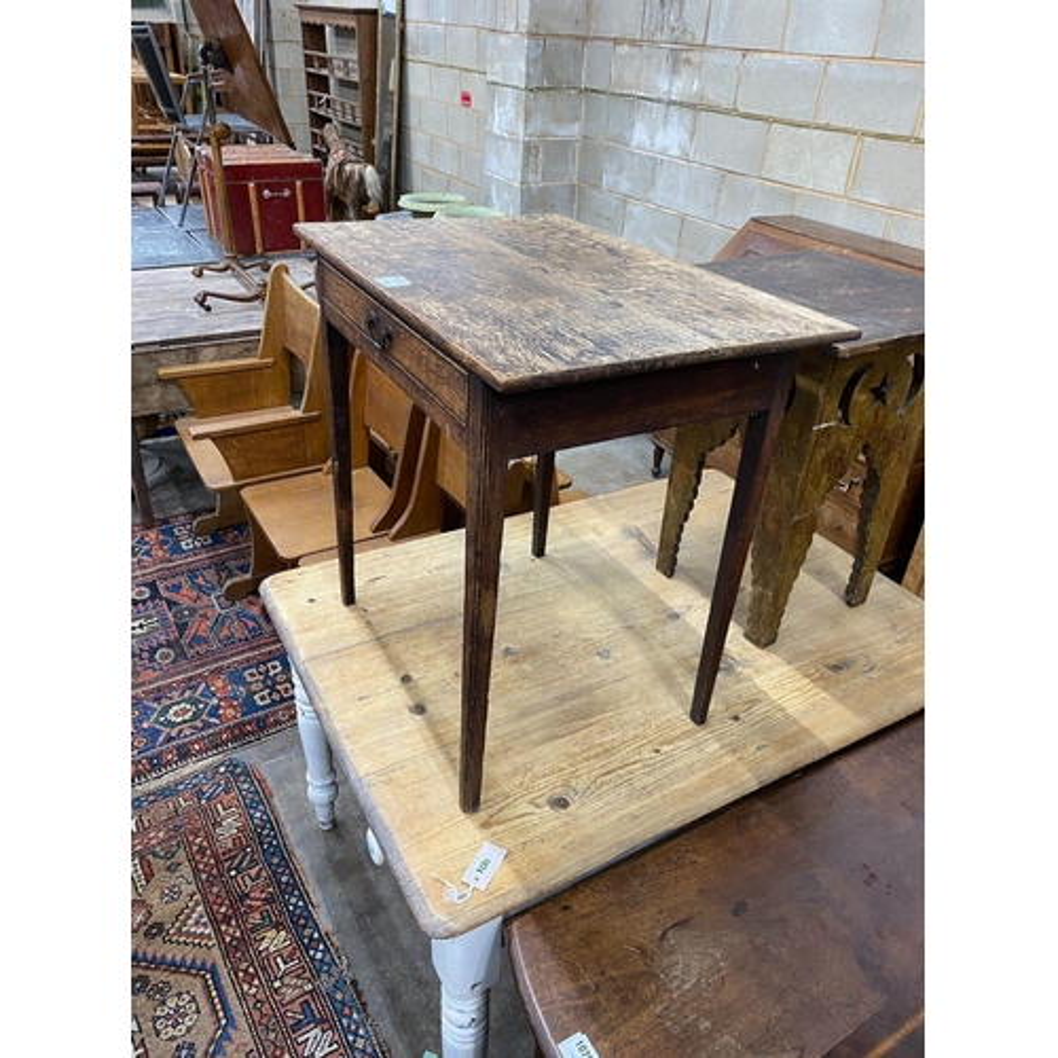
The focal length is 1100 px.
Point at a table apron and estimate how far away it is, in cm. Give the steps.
Position in the image: (637, 403)
Edge pixels: (494, 428), (790, 373)
Span in pixels = sqrt((790 - 494)^2 + (428 - 373)^2) = 301 px
Real span ≈ 41.8 cm
Depth = focal length * real span / span in pixels = 1100 * 41.8 / 301 = 152.8 cm
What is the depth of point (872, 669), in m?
2.080
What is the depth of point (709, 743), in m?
1.892
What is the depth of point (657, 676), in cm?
202.8
